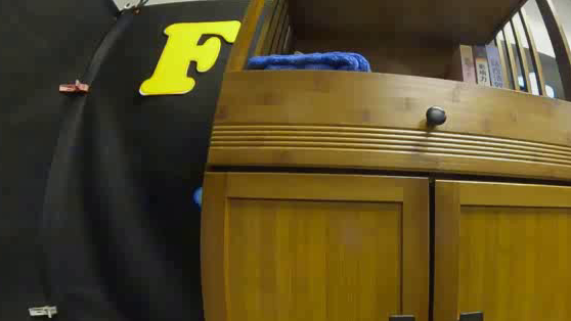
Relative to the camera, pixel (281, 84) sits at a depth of 445 millimeters.
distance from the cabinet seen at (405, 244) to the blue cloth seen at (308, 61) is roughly 339 millimeters
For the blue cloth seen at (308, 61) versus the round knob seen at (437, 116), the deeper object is the blue cloth.
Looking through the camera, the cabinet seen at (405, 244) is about 356 millimeters away.
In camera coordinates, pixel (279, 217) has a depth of 388 millimeters.
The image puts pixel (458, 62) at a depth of 720 millimeters.
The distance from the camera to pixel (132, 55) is 1028 millimeters.
